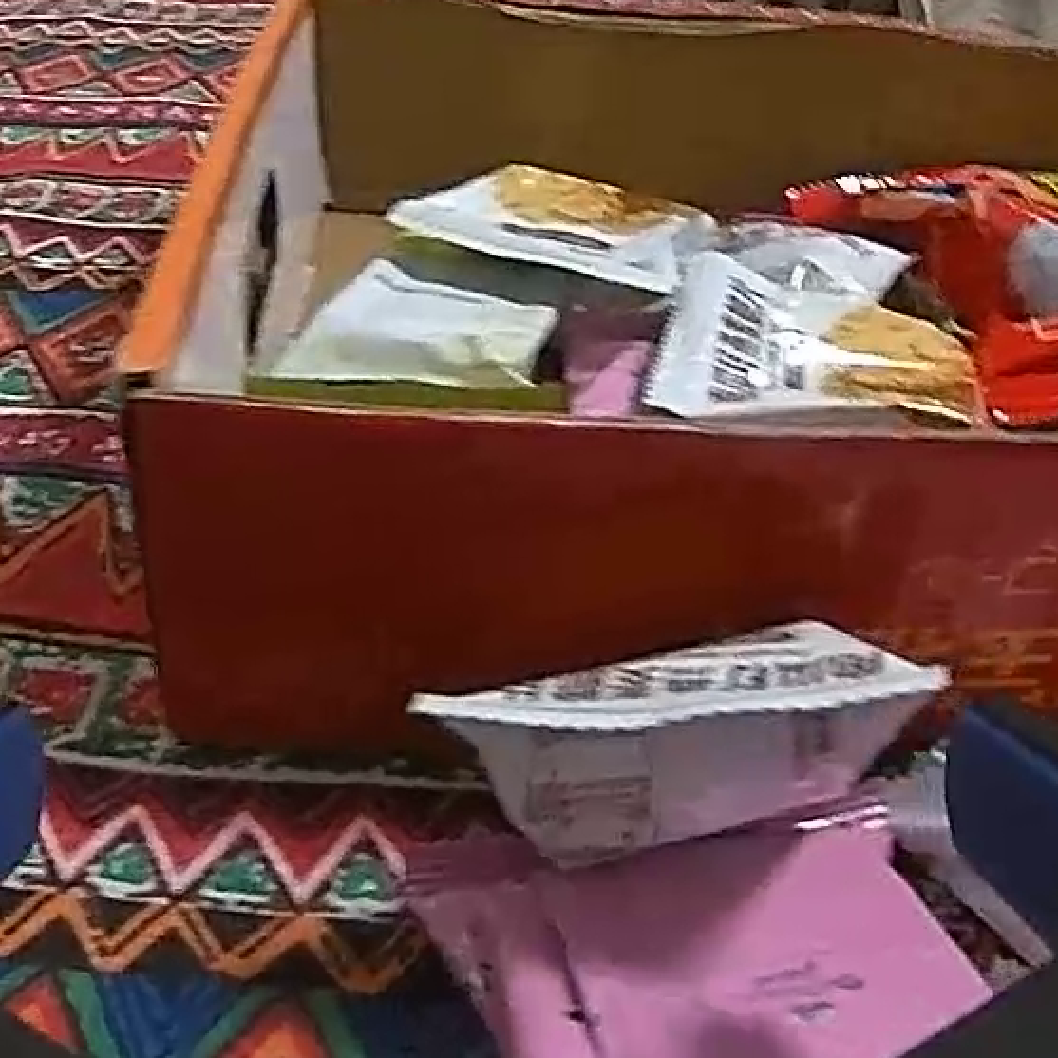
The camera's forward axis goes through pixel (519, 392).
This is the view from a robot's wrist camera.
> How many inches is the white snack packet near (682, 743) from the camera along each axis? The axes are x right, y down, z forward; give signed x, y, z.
(0.9, 1.8, 6.6)
